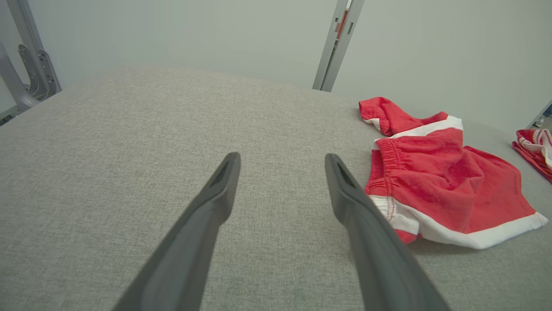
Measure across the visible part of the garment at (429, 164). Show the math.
Real size ≈ 26.8 cm
Endpoints: (378, 97), (491, 246)
Size in pixels = sqrt((491 - 378)^2 + (246 - 97)^2) = 187 px
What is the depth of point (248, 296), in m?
0.151
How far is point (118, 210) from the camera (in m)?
0.175
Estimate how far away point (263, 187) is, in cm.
21.8
